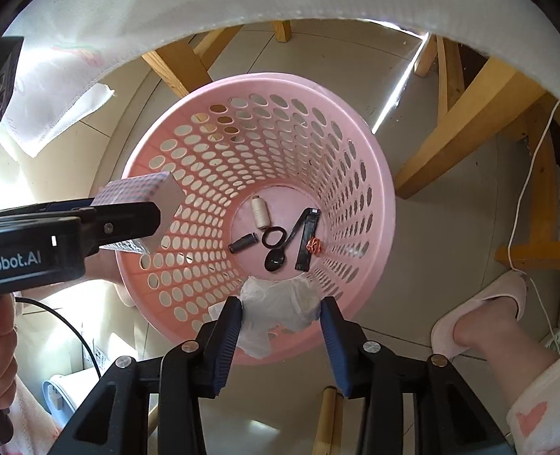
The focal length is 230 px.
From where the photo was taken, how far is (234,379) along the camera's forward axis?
357 mm

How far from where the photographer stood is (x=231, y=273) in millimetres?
342

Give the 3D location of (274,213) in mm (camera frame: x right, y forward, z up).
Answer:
(-9, 382, 23)

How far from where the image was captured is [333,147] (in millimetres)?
214

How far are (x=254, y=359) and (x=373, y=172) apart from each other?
16.1 centimetres

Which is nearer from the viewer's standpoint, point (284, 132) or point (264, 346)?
point (264, 346)

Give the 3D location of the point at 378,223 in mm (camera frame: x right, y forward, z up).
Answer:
(69, 154, 4)

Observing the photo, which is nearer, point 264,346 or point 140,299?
point 264,346

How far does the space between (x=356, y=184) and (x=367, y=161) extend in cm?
4.1

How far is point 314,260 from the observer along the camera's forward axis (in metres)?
0.358

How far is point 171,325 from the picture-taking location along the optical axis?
0.544 ft

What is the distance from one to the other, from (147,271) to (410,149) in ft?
1.458

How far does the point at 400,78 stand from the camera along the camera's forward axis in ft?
1.253

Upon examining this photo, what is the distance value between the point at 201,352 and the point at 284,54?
576mm

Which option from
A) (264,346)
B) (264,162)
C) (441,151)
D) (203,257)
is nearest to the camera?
(264,346)

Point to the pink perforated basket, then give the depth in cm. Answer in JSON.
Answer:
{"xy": [379, 222], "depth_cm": 15.1}

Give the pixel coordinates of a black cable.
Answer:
[73,328]

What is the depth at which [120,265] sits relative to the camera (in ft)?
0.573

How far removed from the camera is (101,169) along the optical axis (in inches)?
16.54
